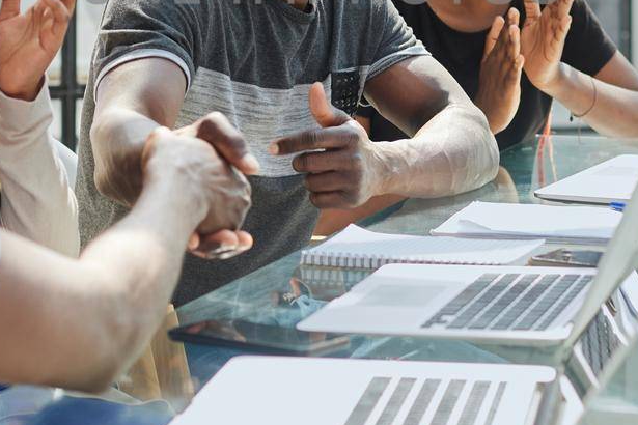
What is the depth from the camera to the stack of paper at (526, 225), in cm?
179.7
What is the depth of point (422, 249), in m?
1.63
